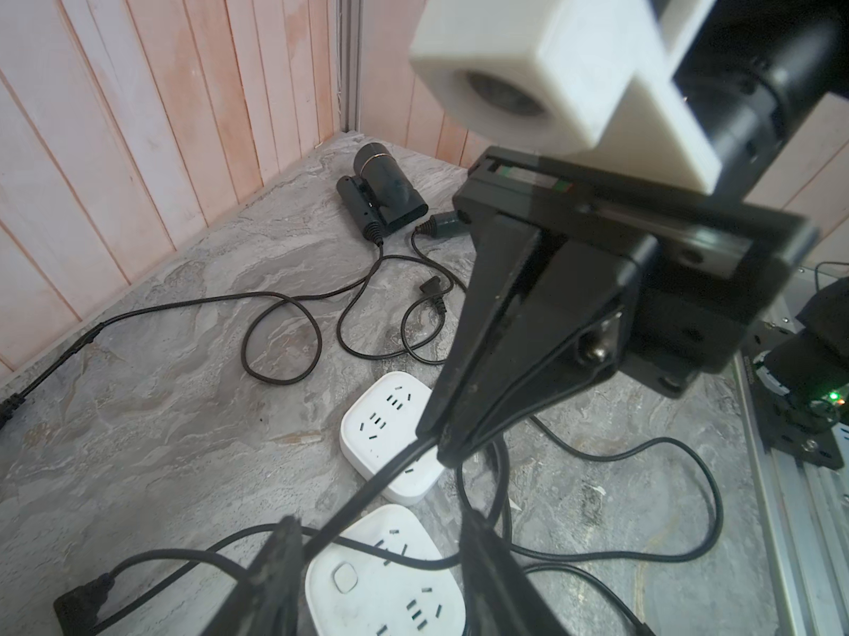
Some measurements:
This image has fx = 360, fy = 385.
If you average the pixel positions of the black plug at 77,606 and the white square power strip at 367,597, is the result to the right or left of the white square power strip at 367,597?
Left
Which side of the frame, right or left, would you cut away to lose the white square power strip at 367,597 while keeping the black plug at 77,606?
Right
